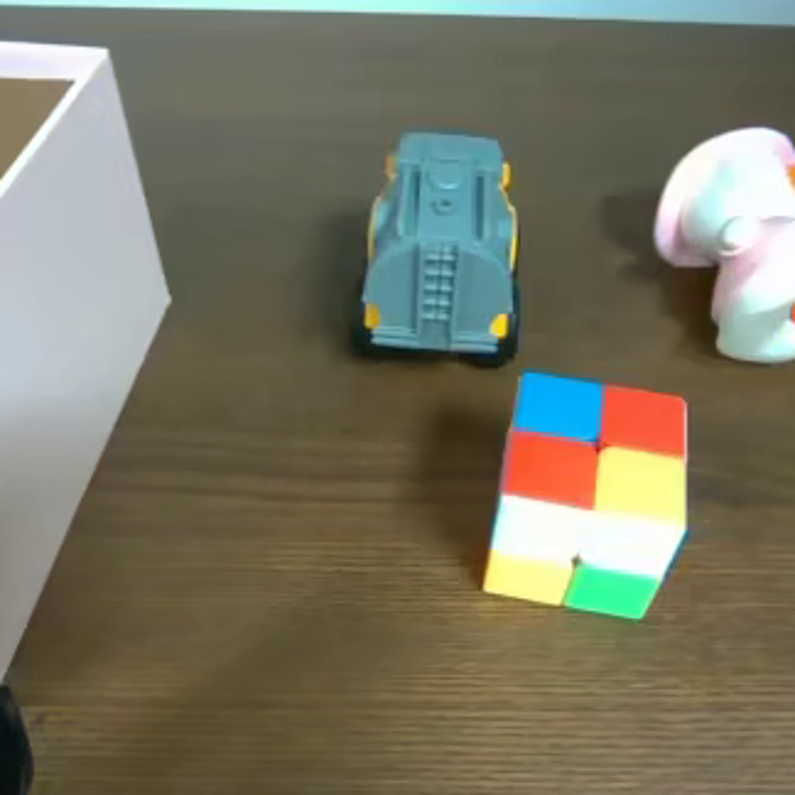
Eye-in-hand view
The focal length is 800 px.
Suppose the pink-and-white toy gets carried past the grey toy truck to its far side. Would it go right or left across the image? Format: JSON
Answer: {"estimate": "left"}
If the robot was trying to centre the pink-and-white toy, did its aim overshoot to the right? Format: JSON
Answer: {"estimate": "no"}
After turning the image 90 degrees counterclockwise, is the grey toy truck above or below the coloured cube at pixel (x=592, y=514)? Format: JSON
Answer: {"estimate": "below"}
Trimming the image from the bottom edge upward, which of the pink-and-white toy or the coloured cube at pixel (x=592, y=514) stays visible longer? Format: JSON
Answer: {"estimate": "the pink-and-white toy"}
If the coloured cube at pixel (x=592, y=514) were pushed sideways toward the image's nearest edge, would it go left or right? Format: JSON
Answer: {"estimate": "right"}
